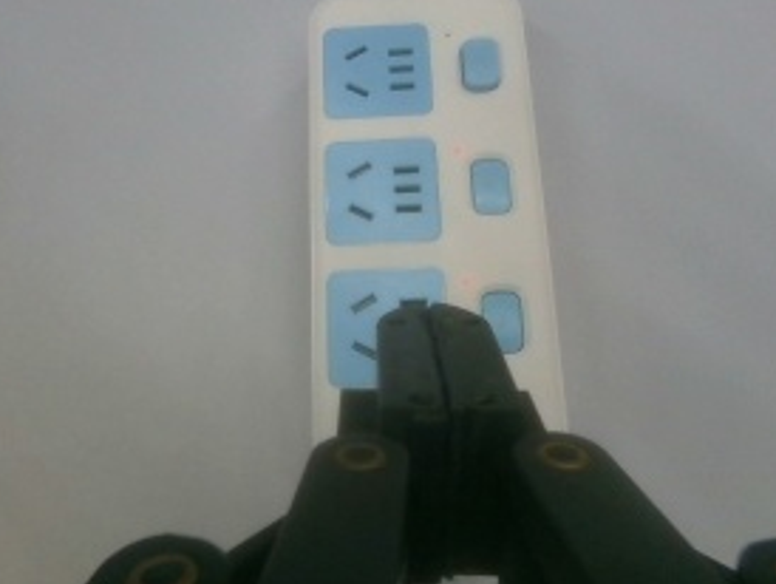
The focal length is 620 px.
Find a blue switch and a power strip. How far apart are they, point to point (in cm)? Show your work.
Blue switch: pixel (480, 49), depth ≈ 19.8 cm
Power strip: pixel (429, 236), depth ≈ 18.4 cm
Offset in the image plane ≈ 6.5 cm
Depth offset = 19.8 − 18.4 = 1.4 cm
Straight-line distance = √(offset in the image plane² + depth offset²) = √(6.5² + 1.4²) = 6.6 cm
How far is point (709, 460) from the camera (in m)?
0.195
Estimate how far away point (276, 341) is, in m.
0.208
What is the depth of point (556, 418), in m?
0.171
